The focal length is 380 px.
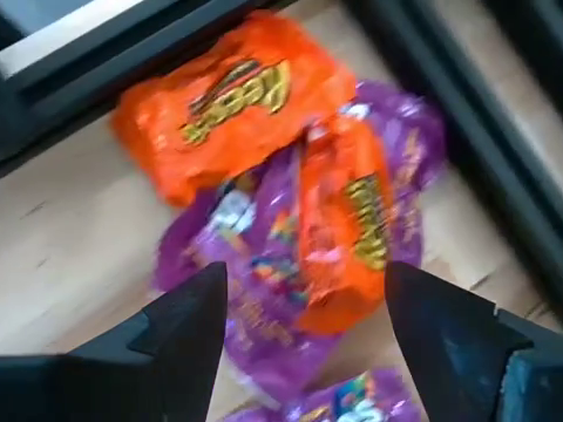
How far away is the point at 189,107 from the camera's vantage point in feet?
0.48

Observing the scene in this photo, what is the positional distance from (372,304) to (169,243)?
7.7 centimetres

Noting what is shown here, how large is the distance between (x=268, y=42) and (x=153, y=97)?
5.0 centimetres

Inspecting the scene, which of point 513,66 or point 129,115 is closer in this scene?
point 129,115

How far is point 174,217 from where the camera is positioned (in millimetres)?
155

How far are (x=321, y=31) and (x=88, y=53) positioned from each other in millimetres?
95

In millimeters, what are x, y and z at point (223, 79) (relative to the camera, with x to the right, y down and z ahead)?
(-22, -51, 148)

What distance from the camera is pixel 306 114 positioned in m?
0.14

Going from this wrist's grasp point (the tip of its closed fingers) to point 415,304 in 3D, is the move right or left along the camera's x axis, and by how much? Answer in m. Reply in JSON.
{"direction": "right", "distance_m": 0.021}

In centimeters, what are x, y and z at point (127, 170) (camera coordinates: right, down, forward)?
(-6.3, -1.6, 15.5)

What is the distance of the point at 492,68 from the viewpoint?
6.65 inches

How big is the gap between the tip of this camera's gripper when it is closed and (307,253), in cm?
2.7

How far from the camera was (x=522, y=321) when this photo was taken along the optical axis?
7.0 cm

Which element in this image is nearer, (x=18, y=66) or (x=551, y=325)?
(x=18, y=66)

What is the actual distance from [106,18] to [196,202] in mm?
76

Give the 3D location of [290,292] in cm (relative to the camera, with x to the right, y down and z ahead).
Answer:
(0.3, 3.1, 14.4)

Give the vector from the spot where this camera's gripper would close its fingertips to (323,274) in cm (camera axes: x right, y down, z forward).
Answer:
(0.4, 0.3, 2.5)

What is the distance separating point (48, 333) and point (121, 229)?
0.05 metres

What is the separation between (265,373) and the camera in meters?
0.14

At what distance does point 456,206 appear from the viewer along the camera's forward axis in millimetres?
165

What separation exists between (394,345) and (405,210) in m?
0.06

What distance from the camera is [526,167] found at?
0.15 metres

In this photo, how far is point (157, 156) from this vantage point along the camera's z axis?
0.14m

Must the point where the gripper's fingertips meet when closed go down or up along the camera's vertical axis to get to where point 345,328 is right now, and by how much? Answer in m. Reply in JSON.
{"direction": "down", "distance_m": 0.023}
